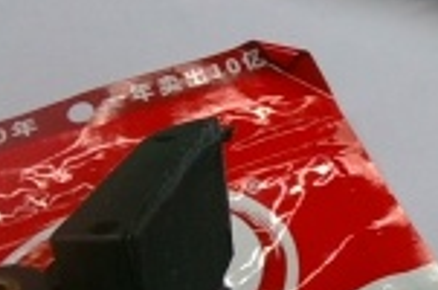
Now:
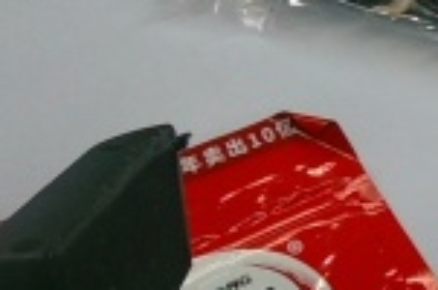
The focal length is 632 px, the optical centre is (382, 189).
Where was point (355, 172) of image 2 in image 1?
[328, 111]
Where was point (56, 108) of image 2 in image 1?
[10, 42]
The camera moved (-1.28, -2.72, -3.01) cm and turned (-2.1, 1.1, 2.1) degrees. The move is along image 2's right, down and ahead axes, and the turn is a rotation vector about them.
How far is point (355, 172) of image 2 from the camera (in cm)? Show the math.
In image 1: (328, 111)
Lens distortion: small
With the camera's turn undone = (328, 111) rotated by (2.1, -1.1, -2.1) degrees = (312, 89)
Disparity in y = 89 − 172 = -83 px
Pixels from centre = 89 − 189 = -100 px
Depth = (focal length × move down − pixels from centre × move ahead) / disparity = (632 × (-2.72) − (-100) × (-3.01)) / (-83) = (-1719.04 − 301) / (-83) = -2020.04 / (-83) = 24.3 cm
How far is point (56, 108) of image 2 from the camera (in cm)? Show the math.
In image 1: (10, 42)
Lens distortion: small
With the camera's turn undone = (10, 42) rotated by (2.1, -1.1, -2.1) degrees = (-16, 30)
Disparity in y = 30 − 108 = -78 px
Pixels from centre = 30 − 189 = -159 px
Depth = (focal length × move down − pixels from centre × move ahead) / disparity = (632 × (-2.72) − (-159) × (-3.01)) / (-78) = (-1719.04 − 478.59) / (-78) = -2197.63 / (-78) = 28.2 cm
